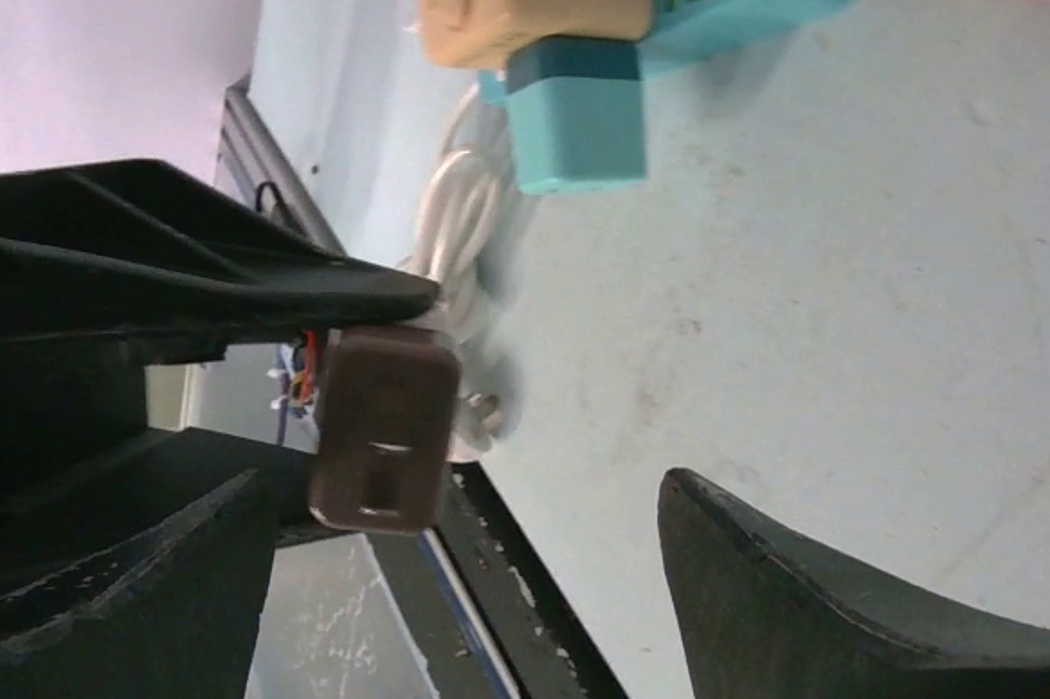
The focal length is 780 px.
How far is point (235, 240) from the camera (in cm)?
17.4
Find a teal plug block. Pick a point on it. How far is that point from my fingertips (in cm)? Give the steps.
Where the fingertips would meet: pixel (465, 478), depth ≈ 14.9 cm
Teal plug block: pixel (571, 76), depth ≈ 23.7 cm
Forward = object depth - fingertip depth = 23.7 - 14.9 = 8.8 cm
Right of the fingertips ≈ 3.2 cm
Down from the fingertips ≈ -11.2 cm
Straight-line distance = sqrt(forward^2 + right^2 + down^2) = sqrt(8.8^2 + 3.2^2 + (-11.2)^2) = 14.6 cm
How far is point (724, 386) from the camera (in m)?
0.271
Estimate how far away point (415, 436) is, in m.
0.149
